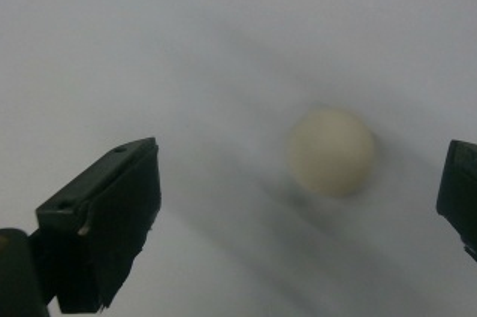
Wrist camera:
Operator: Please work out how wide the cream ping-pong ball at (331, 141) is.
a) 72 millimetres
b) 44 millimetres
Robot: b)
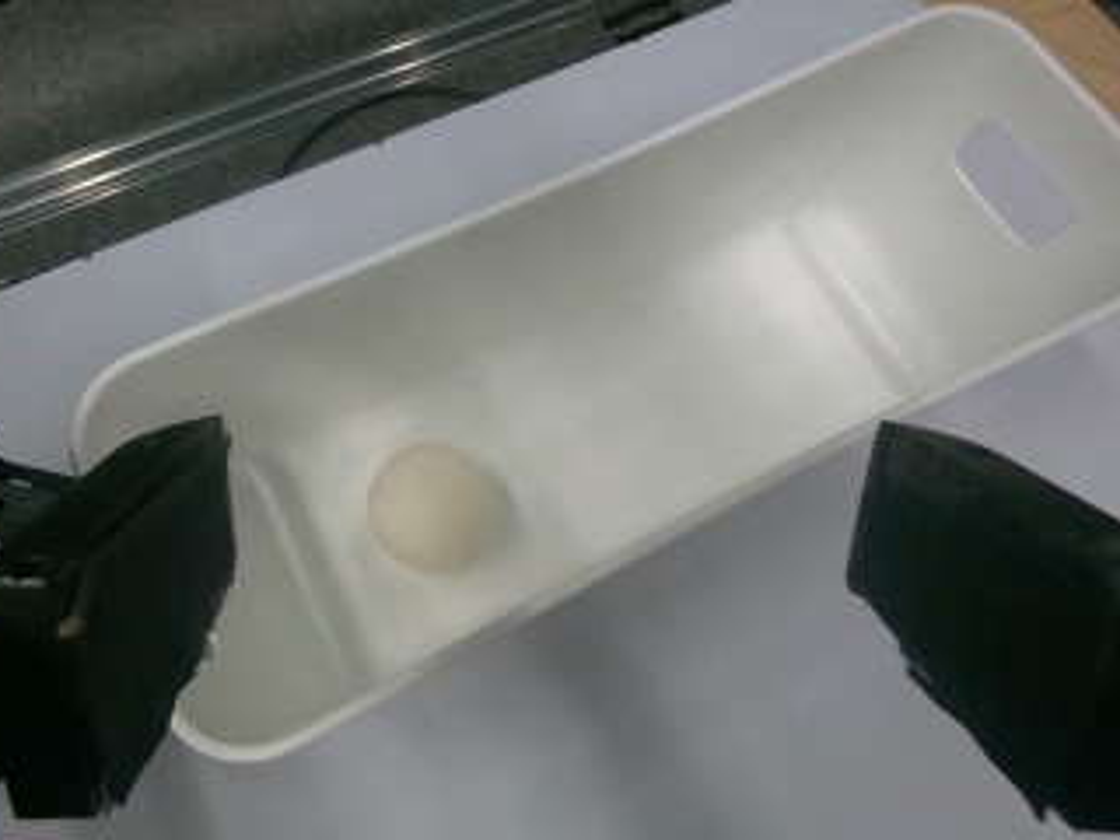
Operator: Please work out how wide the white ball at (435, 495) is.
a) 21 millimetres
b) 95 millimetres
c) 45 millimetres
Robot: c)
